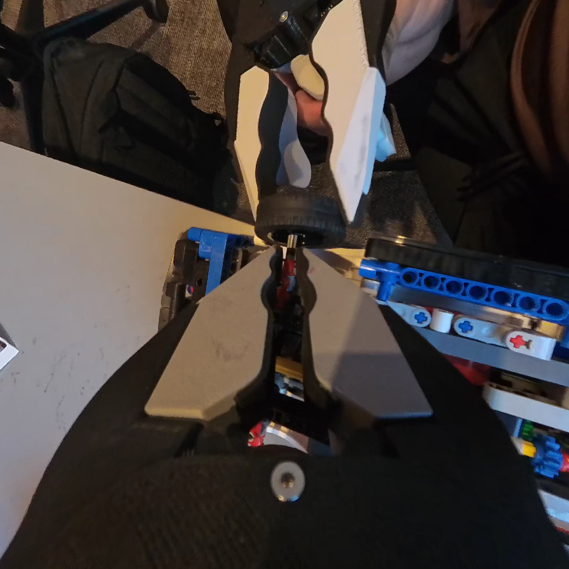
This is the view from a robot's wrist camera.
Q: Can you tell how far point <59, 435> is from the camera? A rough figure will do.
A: Close to 10 inches.
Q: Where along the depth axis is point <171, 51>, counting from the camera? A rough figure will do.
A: I'd estimate 36 inches.
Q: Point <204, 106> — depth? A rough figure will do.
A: Looks like 35 inches.
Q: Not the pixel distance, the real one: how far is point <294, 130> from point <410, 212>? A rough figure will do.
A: Straight line: 28 inches.
